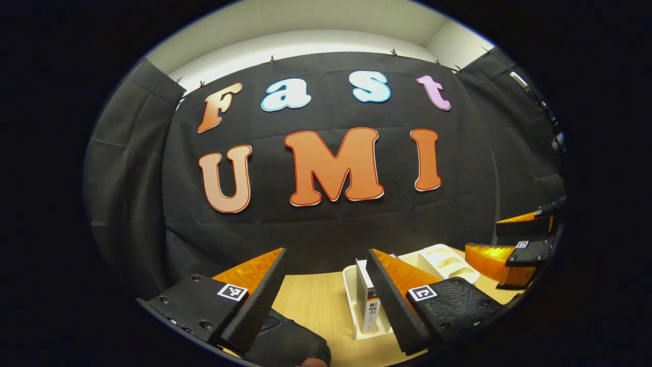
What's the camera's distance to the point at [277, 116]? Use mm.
614 mm.
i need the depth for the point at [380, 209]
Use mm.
I'd say 631 mm.
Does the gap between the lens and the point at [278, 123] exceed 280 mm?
Yes
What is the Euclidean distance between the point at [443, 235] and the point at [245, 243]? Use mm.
Estimated: 957 mm.
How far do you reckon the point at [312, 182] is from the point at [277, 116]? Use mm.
It comes to 351 mm.
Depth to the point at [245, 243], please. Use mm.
I'd estimate 650 mm.
